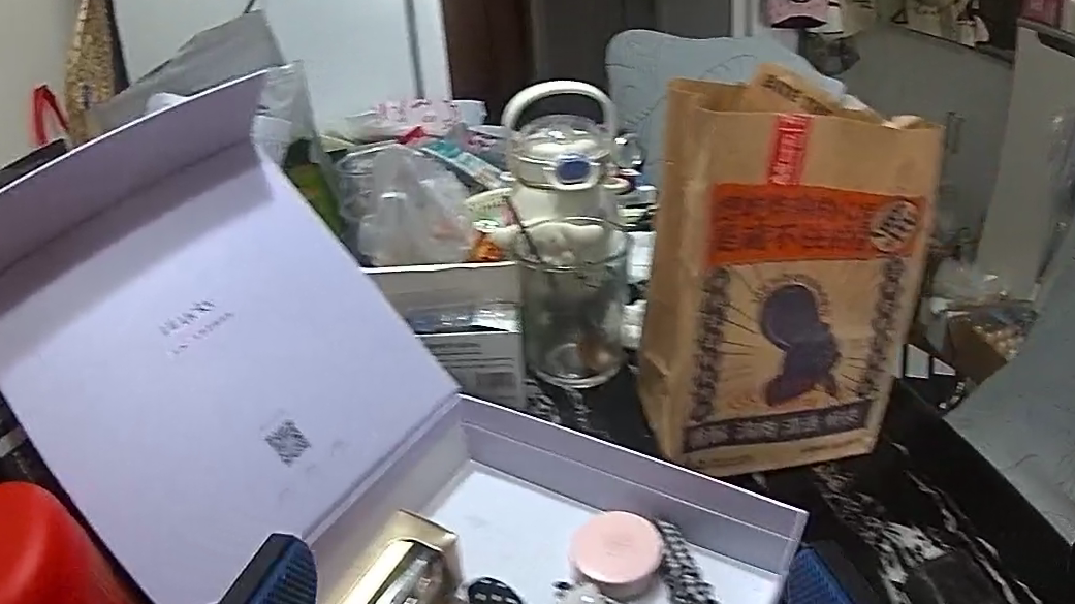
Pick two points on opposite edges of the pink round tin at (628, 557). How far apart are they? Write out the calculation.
Physical size: about 5.1 cm
Opposite edges: (573, 536), (660, 570)
Apparent size = sqrt((660 - 573)^2 + (570 - 536)^2) = 93 px
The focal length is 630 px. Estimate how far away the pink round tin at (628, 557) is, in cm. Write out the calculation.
Distance from the camera = focal length * physical size / apparent size = 630 * 5.1 / 93 = 34.5 cm
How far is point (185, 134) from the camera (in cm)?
30.7
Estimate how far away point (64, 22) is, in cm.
62.5
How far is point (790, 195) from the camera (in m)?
0.291
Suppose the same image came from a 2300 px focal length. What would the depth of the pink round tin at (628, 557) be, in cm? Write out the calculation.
Distance from the camera = focal length * physical size / apparent size = 2300 * 5.1 / 93 = 126.1 cm
